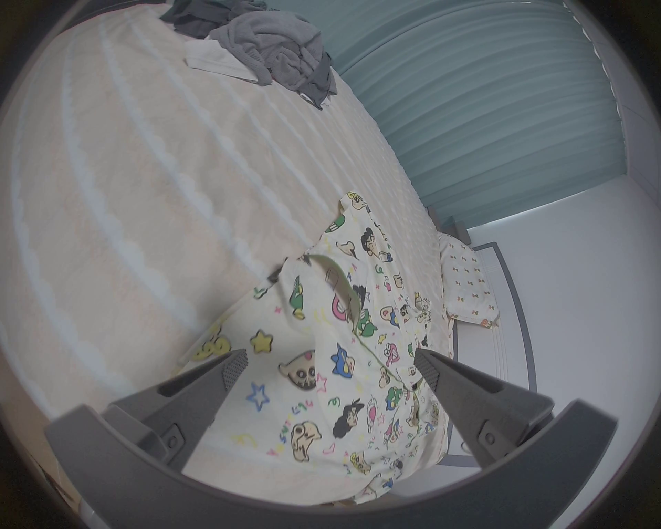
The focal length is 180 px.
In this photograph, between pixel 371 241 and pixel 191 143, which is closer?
pixel 191 143

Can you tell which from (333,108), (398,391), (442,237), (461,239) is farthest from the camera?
(461,239)

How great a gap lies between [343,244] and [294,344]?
0.536 ft

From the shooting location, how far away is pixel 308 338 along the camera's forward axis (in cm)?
18.5

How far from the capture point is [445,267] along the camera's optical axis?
0.968 meters

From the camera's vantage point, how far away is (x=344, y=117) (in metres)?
0.507

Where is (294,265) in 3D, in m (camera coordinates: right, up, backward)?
(-0.038, -0.001, -0.191)

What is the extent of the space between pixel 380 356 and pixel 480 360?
36.69 inches

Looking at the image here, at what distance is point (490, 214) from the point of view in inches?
49.63

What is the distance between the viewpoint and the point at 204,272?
132 mm

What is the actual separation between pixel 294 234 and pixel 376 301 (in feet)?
0.620

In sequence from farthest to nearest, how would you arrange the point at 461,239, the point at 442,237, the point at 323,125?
the point at 461,239 → the point at 442,237 → the point at 323,125

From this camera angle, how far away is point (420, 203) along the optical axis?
1.042m

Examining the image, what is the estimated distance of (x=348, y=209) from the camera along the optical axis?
0.903 ft

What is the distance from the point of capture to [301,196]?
24.5 centimetres

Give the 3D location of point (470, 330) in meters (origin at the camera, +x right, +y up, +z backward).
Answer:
(0.851, -0.397, -0.866)

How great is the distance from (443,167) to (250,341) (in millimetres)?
1627

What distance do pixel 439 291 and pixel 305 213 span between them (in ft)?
2.759

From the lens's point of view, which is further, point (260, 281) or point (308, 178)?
point (308, 178)

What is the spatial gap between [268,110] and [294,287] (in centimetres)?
30.5

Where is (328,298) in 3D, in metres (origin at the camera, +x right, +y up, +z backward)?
(-0.002, -0.042, -0.216)

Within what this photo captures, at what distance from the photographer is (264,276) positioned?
0.175 metres

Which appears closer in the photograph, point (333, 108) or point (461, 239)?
point (333, 108)
